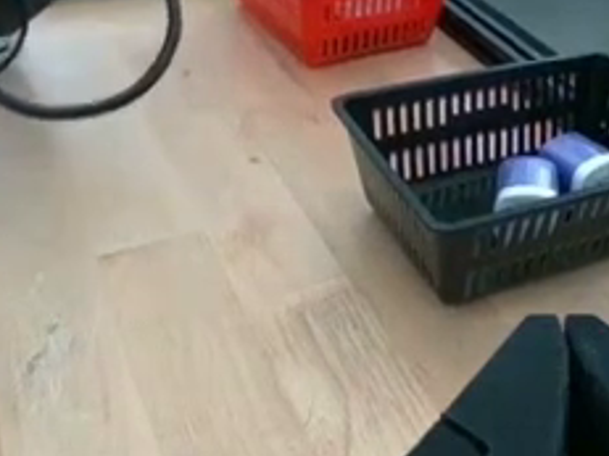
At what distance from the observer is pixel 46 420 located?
1.054 ft

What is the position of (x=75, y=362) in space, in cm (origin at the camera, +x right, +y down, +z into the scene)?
(-8.3, 5.0, 34.3)

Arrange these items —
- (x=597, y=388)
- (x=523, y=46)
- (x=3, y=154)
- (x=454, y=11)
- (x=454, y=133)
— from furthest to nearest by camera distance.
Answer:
(x=454, y=11) → (x=523, y=46) → (x=3, y=154) → (x=454, y=133) → (x=597, y=388)

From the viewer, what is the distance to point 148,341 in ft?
1.15

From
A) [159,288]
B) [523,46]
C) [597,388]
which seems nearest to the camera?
[597,388]

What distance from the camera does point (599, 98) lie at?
42.2cm

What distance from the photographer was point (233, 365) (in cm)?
33.5

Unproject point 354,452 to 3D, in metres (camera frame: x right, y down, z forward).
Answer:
(0.018, 0.077, 0.299)

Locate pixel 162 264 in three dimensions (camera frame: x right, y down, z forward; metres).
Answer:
(-0.058, 0.015, 0.386)

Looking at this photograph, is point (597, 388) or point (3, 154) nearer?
point (597, 388)

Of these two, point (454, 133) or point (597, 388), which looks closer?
point (597, 388)

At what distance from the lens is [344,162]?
0.45 metres

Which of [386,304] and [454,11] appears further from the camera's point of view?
[454,11]

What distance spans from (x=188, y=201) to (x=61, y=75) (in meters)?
0.16

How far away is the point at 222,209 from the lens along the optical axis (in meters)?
0.42

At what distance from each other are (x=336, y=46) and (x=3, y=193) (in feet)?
0.68

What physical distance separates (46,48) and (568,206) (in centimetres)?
36.4

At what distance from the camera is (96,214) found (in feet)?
1.38

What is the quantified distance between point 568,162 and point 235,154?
17.3cm

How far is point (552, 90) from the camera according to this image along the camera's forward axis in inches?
16.73

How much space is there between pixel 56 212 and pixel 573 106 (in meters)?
0.26

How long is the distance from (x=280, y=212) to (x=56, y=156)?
4.91 inches

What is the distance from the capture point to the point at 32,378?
338 millimetres
